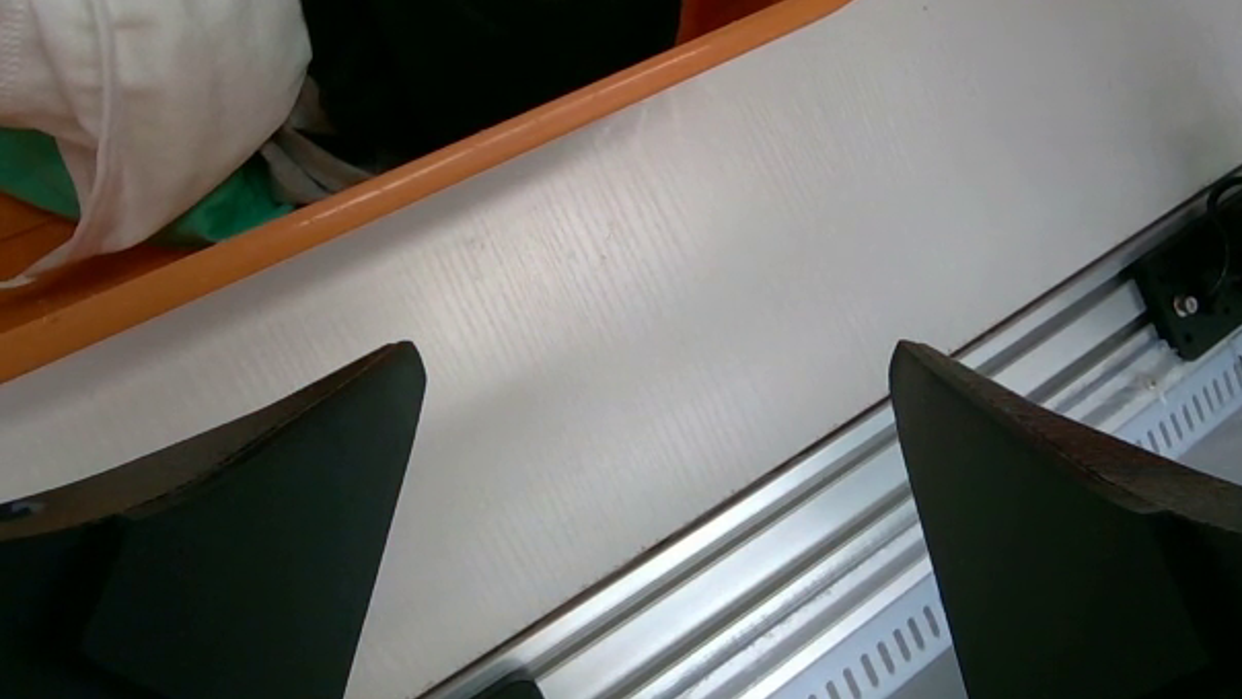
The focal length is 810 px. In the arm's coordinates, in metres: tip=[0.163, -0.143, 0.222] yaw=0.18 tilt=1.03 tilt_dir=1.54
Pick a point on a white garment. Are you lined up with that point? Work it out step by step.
White garment: at (153, 29)
Where the gripper would land if lowered vertically: (499, 352)
Offset right in the image ≈ -0.109 m
Offset up in the image ≈ 0.084 m
Image right, in the arm's axes = (cos(yaw), sin(yaw)) = (cos(0.18), sin(0.18)) = (0.984, 0.179)
Image up, in the arm's axes = (-sin(yaw), cos(yaw)) = (-0.179, 0.984)
Move = offset right * image right + offset up * image up = -0.109 * (0.984, 0.179) + 0.084 * (-0.179, 0.984) = (-0.122, 0.063) m
Target = tip + move = (0.163, -0.143) + (-0.122, 0.063) = (0.041, -0.080) m
Distance to move = sqrt((-0.122)^2 + 0.063^2) = 0.137 m
Lined up (within 0.02 m)? 0.137 >= 0.02, so no
